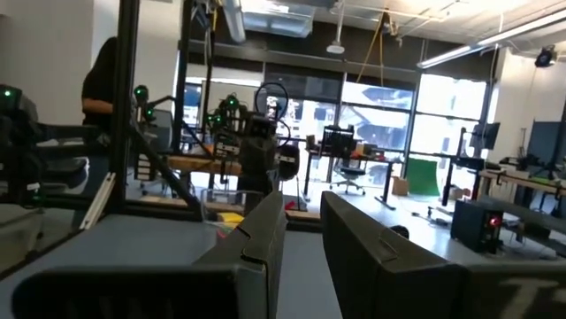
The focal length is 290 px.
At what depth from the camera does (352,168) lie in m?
4.426

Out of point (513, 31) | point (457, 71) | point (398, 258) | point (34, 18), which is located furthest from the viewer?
point (457, 71)

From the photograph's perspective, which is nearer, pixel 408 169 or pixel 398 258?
pixel 398 258

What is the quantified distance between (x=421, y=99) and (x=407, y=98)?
239 millimetres

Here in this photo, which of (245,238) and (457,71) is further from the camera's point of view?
(457,71)

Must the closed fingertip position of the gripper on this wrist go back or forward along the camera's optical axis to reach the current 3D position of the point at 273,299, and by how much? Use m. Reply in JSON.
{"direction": "back", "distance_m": 0.035}

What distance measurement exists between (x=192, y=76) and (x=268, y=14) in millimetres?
1798

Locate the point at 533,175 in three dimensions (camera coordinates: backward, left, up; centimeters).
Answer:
(-313.8, -280.5, -15.8)

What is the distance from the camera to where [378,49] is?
4.916 metres

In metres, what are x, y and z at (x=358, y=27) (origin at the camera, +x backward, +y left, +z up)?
(-4.863, -1.343, 2.283)

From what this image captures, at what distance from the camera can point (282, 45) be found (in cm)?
482.7

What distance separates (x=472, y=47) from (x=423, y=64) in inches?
28.74

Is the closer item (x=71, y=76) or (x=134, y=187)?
(x=134, y=187)

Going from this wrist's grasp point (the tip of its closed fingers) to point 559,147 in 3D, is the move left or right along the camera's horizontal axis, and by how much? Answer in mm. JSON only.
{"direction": "right", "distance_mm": 3067}

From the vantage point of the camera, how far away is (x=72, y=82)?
2607 millimetres

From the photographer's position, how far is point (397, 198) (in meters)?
4.753

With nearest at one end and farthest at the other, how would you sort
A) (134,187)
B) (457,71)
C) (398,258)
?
(398,258)
(134,187)
(457,71)

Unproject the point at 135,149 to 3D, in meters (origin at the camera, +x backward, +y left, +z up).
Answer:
(-0.753, 0.378, 0.032)

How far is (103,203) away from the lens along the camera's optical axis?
27.91 inches

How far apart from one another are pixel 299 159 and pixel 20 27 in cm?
321.9

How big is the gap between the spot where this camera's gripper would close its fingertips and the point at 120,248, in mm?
596

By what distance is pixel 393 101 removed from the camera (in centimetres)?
497.5

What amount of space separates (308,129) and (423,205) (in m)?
2.243

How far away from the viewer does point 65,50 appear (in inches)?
101.84

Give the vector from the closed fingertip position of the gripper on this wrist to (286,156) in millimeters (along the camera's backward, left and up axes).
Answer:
(-535, -4, 30)

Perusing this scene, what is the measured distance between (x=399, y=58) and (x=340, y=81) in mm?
1114

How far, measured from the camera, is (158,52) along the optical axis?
3.390 metres
